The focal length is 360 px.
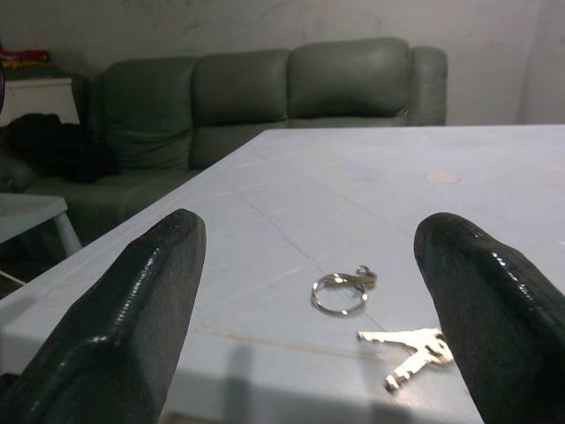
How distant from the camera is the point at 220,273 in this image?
317 millimetres

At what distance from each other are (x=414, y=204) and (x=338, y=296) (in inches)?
8.17

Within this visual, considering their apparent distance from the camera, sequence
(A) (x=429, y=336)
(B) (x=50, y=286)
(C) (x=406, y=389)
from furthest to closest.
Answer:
(B) (x=50, y=286) > (A) (x=429, y=336) > (C) (x=406, y=389)

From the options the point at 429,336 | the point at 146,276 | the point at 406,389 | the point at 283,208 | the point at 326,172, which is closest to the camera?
the point at 146,276

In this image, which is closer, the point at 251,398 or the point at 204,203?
the point at 251,398

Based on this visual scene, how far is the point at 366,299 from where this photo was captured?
27.2 cm

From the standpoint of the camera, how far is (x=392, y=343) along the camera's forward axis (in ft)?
0.754

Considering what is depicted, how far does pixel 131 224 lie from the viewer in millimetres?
417

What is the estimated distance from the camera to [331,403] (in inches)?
7.66

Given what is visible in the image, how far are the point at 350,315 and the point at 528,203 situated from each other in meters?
0.301

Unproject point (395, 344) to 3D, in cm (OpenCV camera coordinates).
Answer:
(7.2, 8.7, 22.8)

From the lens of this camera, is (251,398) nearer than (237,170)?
Yes

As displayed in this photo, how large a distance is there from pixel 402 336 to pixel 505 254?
0.179m

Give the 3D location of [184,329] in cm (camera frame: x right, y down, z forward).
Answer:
(-2.3, 2.9, 8.6)

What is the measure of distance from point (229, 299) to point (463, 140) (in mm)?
714

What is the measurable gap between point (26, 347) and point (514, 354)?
28.9 cm

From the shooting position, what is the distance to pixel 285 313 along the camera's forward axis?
10.41 inches

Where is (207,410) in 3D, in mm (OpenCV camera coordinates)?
(-43, 118, 208)

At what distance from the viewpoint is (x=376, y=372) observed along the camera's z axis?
209mm

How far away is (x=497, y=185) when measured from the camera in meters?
0.478

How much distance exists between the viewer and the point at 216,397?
208mm

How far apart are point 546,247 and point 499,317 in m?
0.332
